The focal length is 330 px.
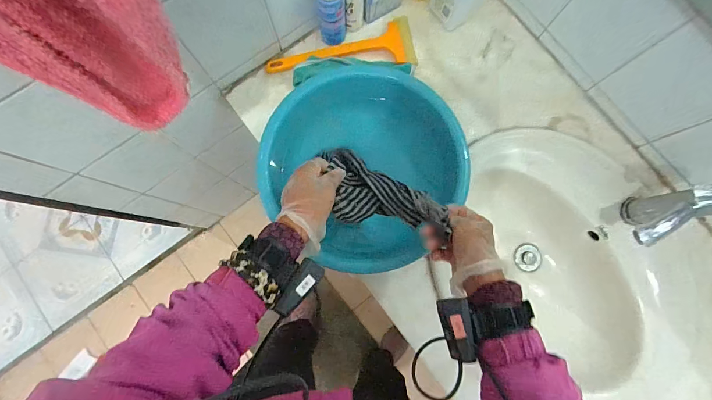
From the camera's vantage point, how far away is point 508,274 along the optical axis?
78.9cm

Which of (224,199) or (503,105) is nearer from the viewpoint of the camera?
(503,105)

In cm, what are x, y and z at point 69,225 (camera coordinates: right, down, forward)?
(-107.6, 9.5, 124.7)

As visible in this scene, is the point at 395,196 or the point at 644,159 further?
the point at 644,159

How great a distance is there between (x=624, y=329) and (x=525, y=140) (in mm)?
401

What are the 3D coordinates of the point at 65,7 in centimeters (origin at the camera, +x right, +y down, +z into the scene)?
(-22.8, -15.1, 26.1)

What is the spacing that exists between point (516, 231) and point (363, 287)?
383 millimetres

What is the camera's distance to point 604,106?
669 mm

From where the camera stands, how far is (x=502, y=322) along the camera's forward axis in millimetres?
359

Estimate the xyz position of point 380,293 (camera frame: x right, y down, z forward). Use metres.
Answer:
(0.045, 0.176, 0.622)

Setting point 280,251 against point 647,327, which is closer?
point 280,251

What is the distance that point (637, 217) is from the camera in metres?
0.607

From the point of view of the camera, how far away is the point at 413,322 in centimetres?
61.1

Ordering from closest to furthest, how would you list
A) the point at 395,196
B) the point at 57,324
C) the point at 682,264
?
the point at 395,196, the point at 682,264, the point at 57,324

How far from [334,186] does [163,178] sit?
22.53 inches

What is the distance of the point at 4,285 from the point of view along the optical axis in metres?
1.213

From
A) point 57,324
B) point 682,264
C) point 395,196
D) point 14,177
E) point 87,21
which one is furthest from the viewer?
point 57,324

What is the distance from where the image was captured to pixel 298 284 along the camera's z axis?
38.2 centimetres

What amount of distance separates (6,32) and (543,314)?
2.991 feet

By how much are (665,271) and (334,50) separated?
0.764 m

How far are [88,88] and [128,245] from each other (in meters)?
1.151

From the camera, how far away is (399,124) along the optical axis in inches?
23.51

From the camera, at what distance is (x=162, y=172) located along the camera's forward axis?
2.597 ft
